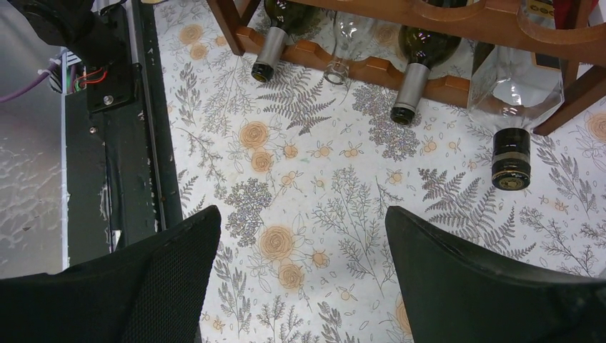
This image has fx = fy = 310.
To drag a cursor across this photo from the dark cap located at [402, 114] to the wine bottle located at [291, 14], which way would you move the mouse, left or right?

Left.

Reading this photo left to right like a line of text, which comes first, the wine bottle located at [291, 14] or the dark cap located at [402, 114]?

The wine bottle.

